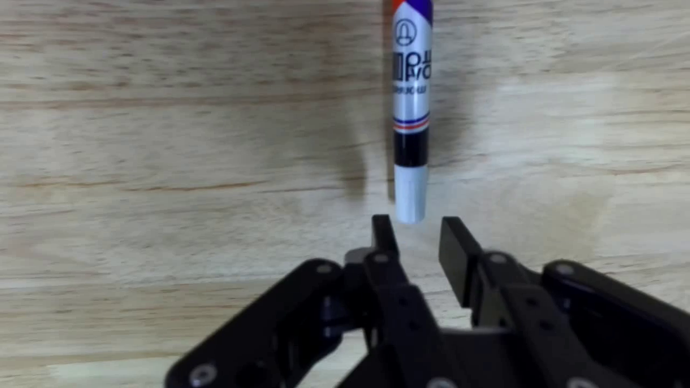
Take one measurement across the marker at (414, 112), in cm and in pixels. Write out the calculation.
True size ≈ 1.4 cm
Opposite edges: (393, 112), (429, 112)
Size in the image = 429 - 393 = 36 px
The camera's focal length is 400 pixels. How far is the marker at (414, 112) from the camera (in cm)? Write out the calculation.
Depth = focal length * true size / size in the image = 400 * 1.4 / 36 = 15.6 cm
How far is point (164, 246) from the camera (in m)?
0.198
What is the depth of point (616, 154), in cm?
19.5
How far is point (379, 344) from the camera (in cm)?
9.2
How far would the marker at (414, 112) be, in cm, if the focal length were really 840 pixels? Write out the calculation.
Depth = focal length * true size / size in the image = 840 * 1.4 / 36 = 32.7 cm
